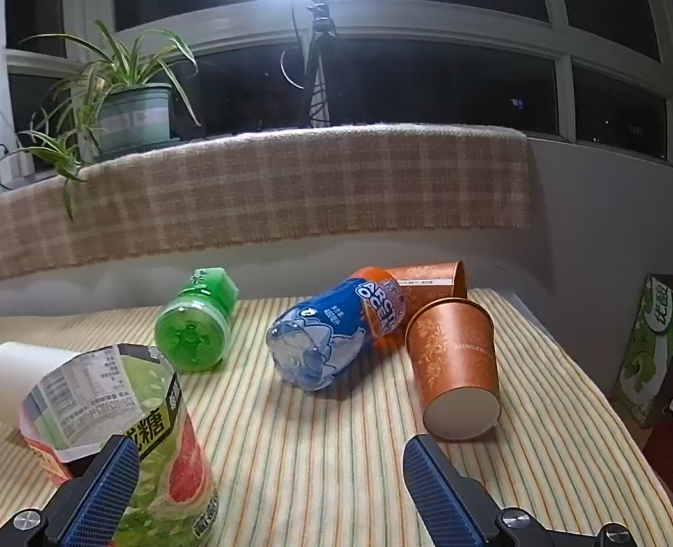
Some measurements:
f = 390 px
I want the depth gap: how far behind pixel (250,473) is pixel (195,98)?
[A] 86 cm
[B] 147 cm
[A]
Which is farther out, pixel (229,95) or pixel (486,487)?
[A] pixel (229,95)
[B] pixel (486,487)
[A]
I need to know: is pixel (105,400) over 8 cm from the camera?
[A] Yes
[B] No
[A]
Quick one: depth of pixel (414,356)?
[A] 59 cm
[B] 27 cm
[B]
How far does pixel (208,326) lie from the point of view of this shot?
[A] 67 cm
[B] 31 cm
[B]
